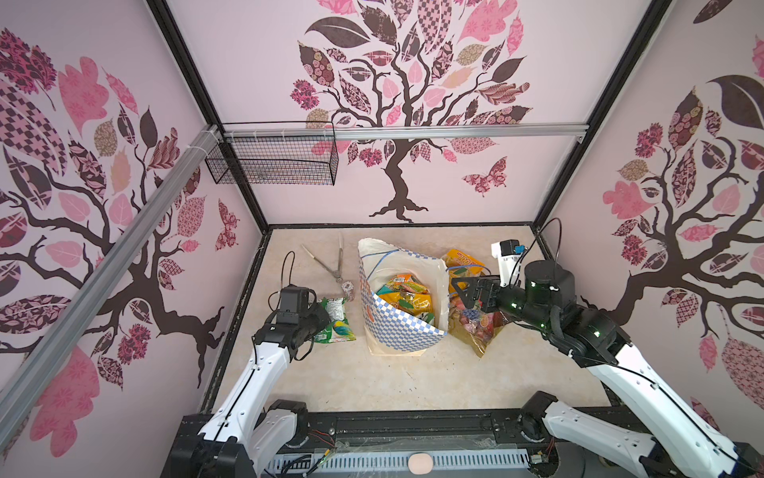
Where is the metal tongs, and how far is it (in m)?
(338, 277), 1.057 m
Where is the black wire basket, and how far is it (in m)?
(265, 161), 1.241 m
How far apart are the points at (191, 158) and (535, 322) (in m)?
0.92
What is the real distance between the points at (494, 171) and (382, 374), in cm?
83.0
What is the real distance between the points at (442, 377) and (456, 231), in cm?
60.6
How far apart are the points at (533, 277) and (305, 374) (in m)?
0.70
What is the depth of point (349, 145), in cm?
100.5
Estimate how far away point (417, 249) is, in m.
1.16
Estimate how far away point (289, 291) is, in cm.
63.9
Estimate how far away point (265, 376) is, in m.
0.50
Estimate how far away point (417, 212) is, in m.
1.24
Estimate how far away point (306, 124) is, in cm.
93.7
